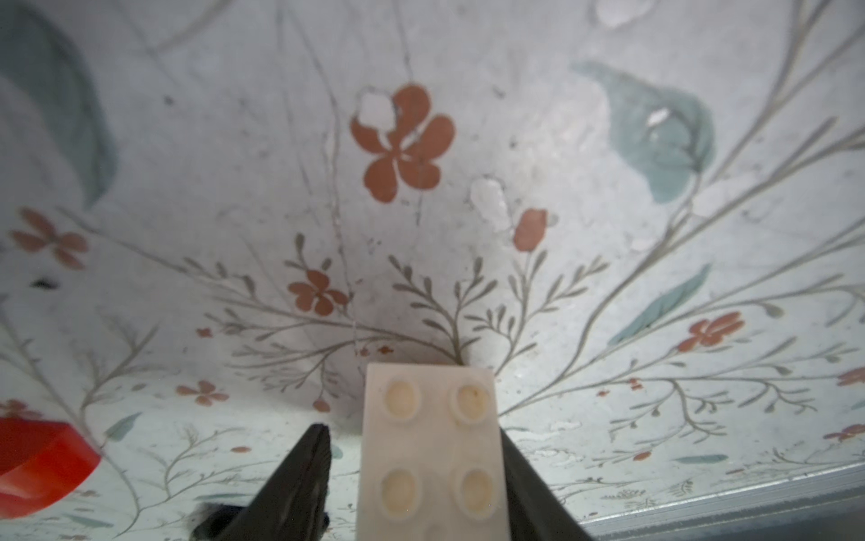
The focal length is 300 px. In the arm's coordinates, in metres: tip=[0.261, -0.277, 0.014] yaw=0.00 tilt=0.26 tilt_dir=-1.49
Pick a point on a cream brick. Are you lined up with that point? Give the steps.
Cream brick: at (430, 449)
Going straight down, the gripper lands at: (412, 411)
Error right in the picture: about 0.005 m
Error up in the picture: about 0.023 m (measured parallel to the ground, though from here the point appears below the landing spot)
Picture right, in the arm's axes = (cos(yaw), sin(yaw)) = (cos(0.00), sin(0.00)) = (1.000, 0.000)
Picture up, in the arm's axes = (-sin(yaw), cos(yaw)) = (0.000, 1.000)
Move = error right * picture right + error up * picture up = 0.005 * (1.000, 0.000) + 0.023 * (0.000, 1.000) = (0.005, 0.023) m
Target = tip + move = (0.261, -0.277) + (0.005, 0.023) = (0.266, -0.254) m
Length of the move = sqrt(0.005^2 + 0.023^2) = 0.024 m
Lined up (within 0.02 m)? 0.024 >= 0.02, so no
